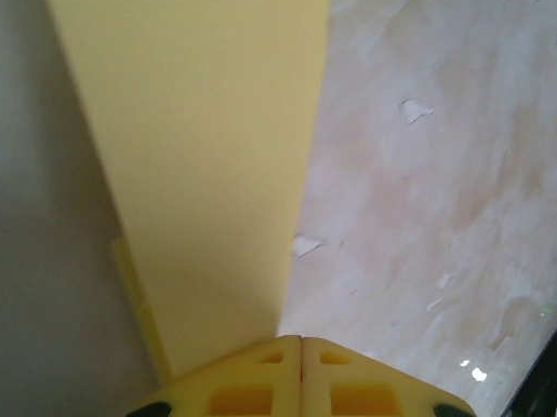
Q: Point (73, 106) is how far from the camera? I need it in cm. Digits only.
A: 6.4
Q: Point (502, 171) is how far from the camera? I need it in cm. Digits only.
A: 17.3
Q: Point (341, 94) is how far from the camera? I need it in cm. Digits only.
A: 10.0
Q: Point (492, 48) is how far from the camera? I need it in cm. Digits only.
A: 14.4
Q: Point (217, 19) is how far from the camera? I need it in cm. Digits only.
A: 6.3
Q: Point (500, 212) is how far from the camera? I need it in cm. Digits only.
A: 18.2
